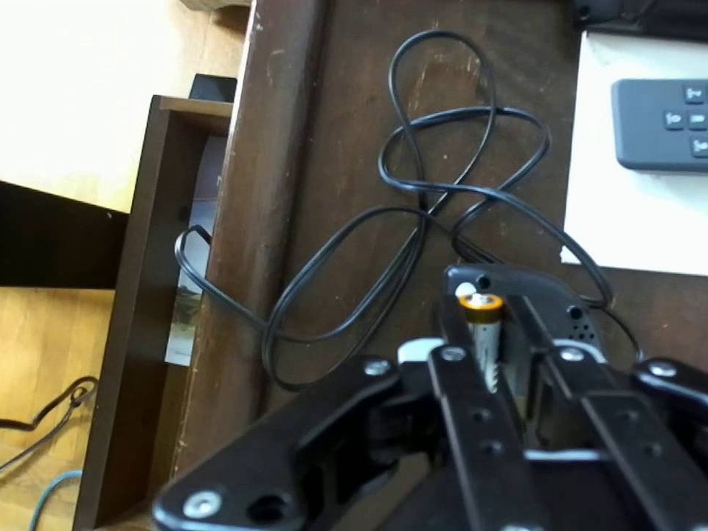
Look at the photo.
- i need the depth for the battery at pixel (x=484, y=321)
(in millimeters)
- 159 mm.
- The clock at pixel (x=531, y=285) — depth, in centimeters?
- 22.8 cm.
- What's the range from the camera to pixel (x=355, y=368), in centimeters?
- 11.9 cm.
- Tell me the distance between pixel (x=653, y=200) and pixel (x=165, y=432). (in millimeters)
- 454 mm.
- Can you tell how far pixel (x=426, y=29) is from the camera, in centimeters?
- 28.2 cm.
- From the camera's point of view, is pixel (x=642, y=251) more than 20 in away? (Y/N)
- N.
